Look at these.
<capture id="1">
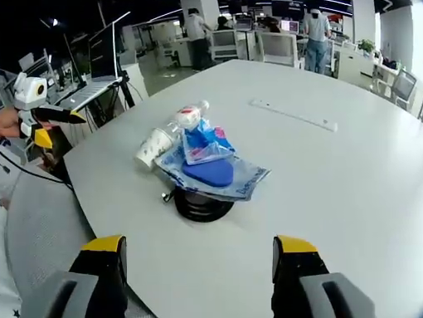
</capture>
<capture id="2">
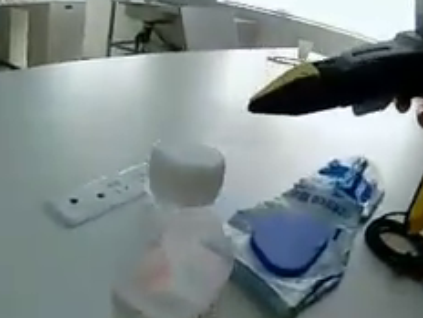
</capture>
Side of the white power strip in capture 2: left.
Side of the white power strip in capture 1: right.
